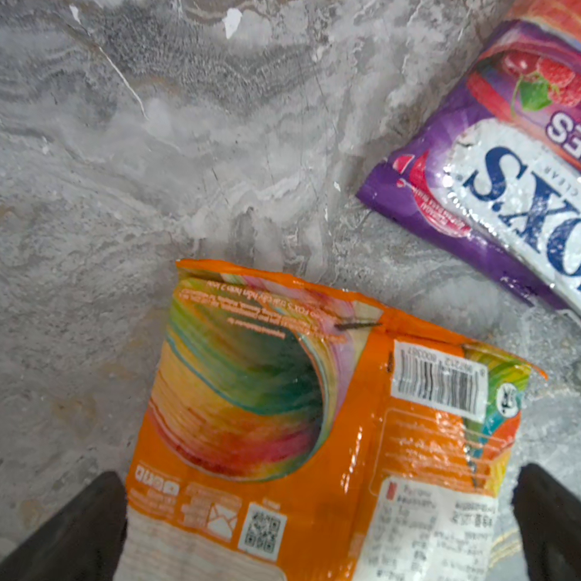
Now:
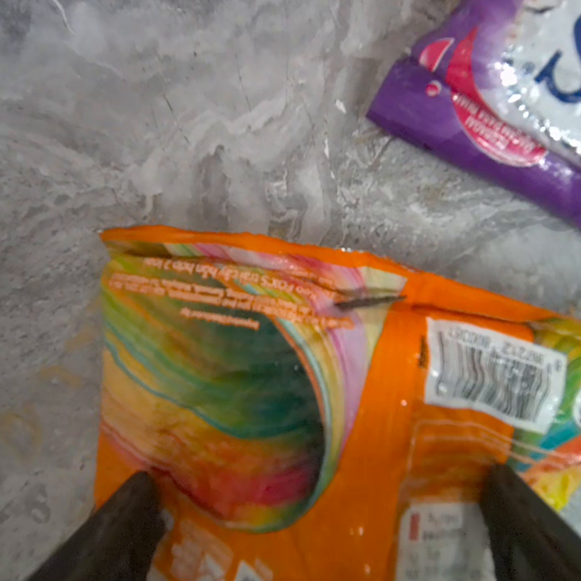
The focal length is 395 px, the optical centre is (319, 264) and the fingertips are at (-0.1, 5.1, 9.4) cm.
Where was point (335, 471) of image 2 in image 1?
[333, 430]
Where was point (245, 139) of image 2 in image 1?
[269, 204]
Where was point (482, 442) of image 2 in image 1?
[430, 425]
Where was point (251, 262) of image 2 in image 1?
[280, 292]
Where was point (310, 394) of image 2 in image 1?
[316, 384]
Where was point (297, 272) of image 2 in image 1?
[310, 301]
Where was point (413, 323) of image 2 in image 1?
[385, 343]
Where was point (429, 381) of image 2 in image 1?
[394, 381]
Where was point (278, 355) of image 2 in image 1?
[296, 356]
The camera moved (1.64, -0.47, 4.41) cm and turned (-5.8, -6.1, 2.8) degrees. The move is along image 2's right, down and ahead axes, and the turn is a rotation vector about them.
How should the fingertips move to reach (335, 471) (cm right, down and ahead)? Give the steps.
Match in image 1: (333, 430)
Lens distortion: small
Without the rotation = (333, 430) rotated by (5.8, 6.1, -2.8) degrees = (381, 384)
Parallax in y = 384 - 471 = -87 px
Pixels from centre = 384 - 264 = 120 px
Depth = (focal length * move down - pixels from centre * move ahead) / parallax = (395 * (-0.47) - 120 * 4.41) / (-87) = (-185.65 - 529.2) / (-87) = -714.85 / (-87) = 8.2 cm
Right of the camera ≈ 0.3 cm
Down from the camera ≈ 4.0 cm
Offset = (right, down, depth) - fingertips = (0.3, 4.0, 8.2) - (-0.1, 5.1, 9.4) = (0.4, -1.1, -1.2) cm
Between the fingers? maybe
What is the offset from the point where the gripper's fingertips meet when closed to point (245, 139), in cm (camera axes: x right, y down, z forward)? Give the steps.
Match in image 1: (269, 204)
Lens distortion: small
Without the rotation = (269, 204) rotated by (5.8, 6.1, -2.8) degrees = (307, 165)
Parallax in x = 307 - 245 = 62 px
Pixels from centre = 307 - 319 = -12 px
Depth = (focal length * move right - pixels from centre * move ahead) / parallax = (395 * 1.64 - (-12) * 4.41) / 62 = (647.8 - (-52.92)) / 62 = 700.72 / 62 = 11.3 cm
Right of the camera ≈ -2.1 cm
Down from the camera ≈ -3.4 cm
Offset = (right, down, depth) - fingertips = (-2.1, -3.4, 11.3) - (-0.1, 5.1, 9.4) = (-2.0, -8.5, 1.9) cm
Between the fingers? no
